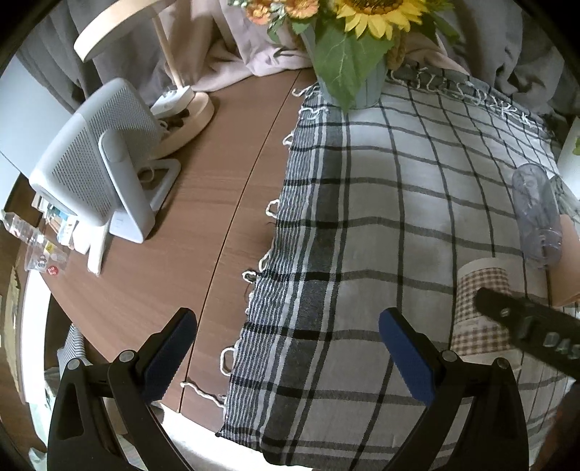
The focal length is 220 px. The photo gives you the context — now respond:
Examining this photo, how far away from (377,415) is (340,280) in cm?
13.1

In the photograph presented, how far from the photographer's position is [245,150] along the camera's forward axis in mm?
289

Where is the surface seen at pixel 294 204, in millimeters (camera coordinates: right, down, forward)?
(7, -44, 232)

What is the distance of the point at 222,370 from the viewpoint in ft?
0.595

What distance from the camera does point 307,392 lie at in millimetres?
160

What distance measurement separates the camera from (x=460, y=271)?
0.170m

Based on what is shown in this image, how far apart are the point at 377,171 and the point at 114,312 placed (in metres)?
0.388

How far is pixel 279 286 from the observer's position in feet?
0.668

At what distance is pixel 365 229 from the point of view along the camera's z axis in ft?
0.673

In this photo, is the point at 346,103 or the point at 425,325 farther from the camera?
the point at 346,103

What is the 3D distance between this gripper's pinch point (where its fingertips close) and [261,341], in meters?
0.077

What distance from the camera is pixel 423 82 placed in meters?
0.280

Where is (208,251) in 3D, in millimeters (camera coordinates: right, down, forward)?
(-87, 6, 236)

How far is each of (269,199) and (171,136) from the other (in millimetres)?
220

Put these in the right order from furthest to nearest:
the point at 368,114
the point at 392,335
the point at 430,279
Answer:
1. the point at 368,114
2. the point at 430,279
3. the point at 392,335

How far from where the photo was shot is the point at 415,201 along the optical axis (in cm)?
20.7

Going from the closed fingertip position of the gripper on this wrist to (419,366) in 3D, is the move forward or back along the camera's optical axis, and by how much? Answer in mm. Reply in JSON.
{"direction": "back", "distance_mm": 68}

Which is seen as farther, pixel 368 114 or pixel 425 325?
pixel 368 114

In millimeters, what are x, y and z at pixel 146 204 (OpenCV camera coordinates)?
(-170, -51, 228)

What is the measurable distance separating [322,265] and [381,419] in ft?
0.511

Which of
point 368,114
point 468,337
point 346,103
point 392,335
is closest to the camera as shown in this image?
point 392,335

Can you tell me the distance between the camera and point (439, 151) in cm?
22.8

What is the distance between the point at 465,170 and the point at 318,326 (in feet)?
0.885

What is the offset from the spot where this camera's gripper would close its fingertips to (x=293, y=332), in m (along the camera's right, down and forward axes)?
(0.005, 0.040, 0.052)

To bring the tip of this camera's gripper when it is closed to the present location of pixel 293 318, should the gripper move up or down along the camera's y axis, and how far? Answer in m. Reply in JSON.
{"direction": "down", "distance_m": 0.029}

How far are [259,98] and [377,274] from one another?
1.199ft
